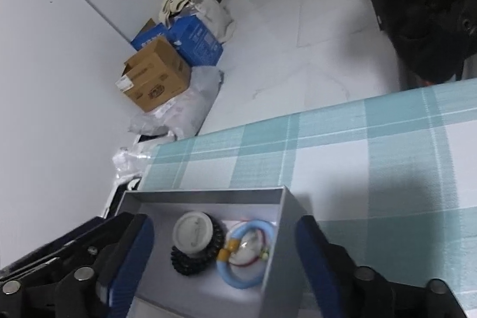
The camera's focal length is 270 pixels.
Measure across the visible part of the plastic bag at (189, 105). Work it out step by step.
Physical span ≈ 40.7 cm
Edge pixels: (153, 135), (222, 78)
Apparent span = sqrt((222 - 153)^2 + (135 - 78)^2) = 89 px
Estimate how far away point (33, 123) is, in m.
0.843
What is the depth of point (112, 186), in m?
1.113
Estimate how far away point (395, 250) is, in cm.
15.0
